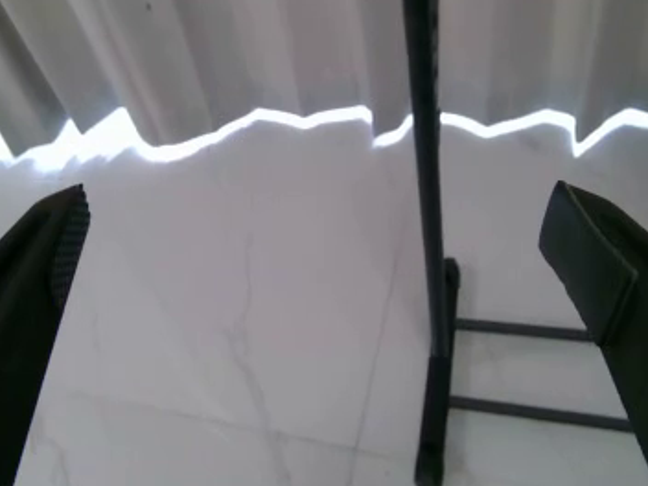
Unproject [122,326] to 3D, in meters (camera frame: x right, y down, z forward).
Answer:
(-0.384, 0.159, 1.116)

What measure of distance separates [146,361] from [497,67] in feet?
2.85

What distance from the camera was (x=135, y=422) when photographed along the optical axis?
0.99 m

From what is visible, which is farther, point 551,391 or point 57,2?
point 57,2

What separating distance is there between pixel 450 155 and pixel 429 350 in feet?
1.54

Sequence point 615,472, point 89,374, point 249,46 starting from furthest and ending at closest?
1. point 249,46
2. point 89,374
3. point 615,472

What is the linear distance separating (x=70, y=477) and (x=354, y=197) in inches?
28.38

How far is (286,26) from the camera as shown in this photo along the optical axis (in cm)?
118.7

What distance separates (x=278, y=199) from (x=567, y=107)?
1.981 ft

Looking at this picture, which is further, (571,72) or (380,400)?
(571,72)

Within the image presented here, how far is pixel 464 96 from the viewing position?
1.26m

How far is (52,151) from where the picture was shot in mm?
1418

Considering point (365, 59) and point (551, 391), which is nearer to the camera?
point (551, 391)

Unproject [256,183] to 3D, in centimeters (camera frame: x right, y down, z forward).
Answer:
(-14.7, -13.0, 128.5)

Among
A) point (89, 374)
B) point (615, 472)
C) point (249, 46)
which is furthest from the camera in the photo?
point (249, 46)

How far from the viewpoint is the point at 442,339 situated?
36.71 inches

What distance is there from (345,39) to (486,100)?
31.4 cm

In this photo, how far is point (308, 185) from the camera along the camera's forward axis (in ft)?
4.13

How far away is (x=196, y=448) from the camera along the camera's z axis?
0.95 meters

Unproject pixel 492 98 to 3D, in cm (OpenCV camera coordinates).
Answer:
(33.9, -29.6, 124.6)

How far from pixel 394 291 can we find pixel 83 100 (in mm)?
812

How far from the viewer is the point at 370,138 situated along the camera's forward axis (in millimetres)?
1303

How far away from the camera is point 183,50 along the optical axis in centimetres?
120.2
